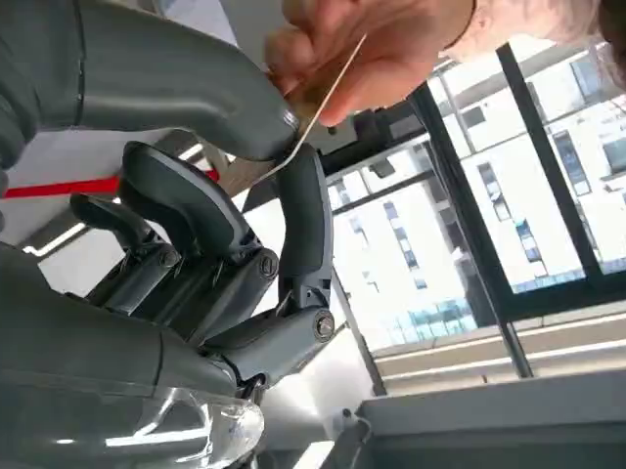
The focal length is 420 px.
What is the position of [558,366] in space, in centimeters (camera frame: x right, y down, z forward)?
(211.0, 114.7, 372.2)

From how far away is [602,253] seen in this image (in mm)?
3065

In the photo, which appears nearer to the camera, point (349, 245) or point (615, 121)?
point (615, 121)

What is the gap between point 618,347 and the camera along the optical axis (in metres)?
3.692

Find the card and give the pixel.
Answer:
[313, 121]

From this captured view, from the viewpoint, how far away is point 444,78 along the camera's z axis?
3.309m

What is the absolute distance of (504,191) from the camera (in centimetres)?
322.9

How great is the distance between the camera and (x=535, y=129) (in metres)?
2.944

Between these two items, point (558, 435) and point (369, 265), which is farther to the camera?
point (369, 265)

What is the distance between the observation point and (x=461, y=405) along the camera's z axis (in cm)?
331.7

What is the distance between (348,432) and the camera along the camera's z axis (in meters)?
3.245

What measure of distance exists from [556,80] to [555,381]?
2.103 metres

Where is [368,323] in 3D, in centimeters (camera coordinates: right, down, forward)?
(52.9, 87.0, 413.3)

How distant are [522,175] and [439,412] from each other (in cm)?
194.7

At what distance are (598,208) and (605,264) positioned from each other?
0.405 metres

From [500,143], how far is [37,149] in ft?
10.492

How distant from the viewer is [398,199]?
12.184 feet
